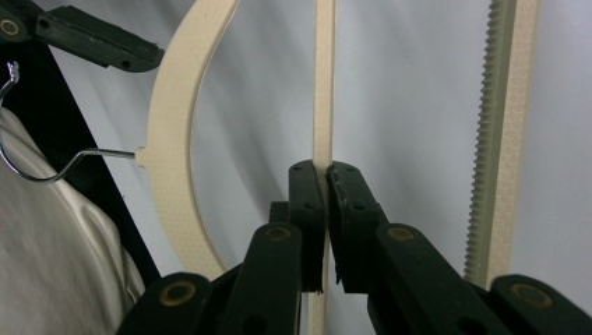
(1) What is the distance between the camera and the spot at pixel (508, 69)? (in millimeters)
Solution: 76 millimeters, roughly.
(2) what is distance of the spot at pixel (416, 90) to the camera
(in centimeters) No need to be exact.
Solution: Maybe 14 centimeters.
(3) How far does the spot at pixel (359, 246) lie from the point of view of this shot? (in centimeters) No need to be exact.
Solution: The spot at pixel (359, 246) sits about 7 centimeters away.
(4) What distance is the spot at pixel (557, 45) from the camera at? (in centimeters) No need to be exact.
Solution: About 13 centimeters.
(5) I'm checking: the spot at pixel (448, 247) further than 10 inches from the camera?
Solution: no
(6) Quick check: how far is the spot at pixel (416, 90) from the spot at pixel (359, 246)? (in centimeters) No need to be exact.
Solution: About 10 centimeters apart.
